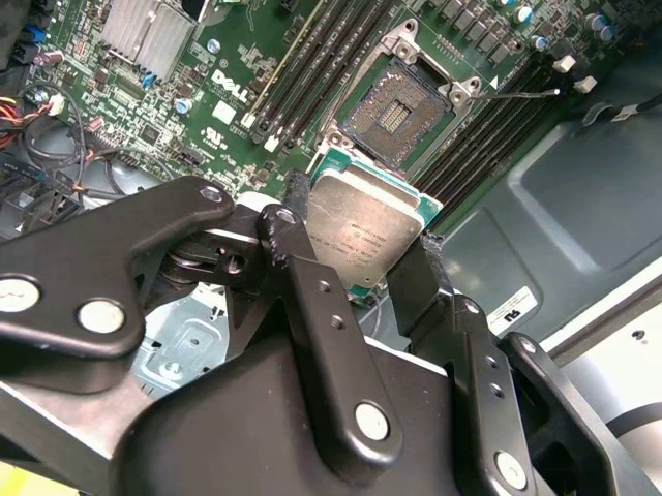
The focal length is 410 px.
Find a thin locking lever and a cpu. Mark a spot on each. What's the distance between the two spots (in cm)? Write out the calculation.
Thin locking lever: at (522, 93), depth ≈ 26.5 cm
Cpu: at (361, 233), depth ≈ 14.6 cm
Difference in the image plane ≈ 14.9 cm
Depth difference = 26.5 − 14.6 = 11.9 cm
Straight-line distance = √(difference in the image plane² + depth difference²) = √(14.9² + 11.9²) = 19.1 cm
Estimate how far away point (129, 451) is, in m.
0.054
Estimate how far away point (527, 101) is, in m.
0.270
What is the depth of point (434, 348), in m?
0.111
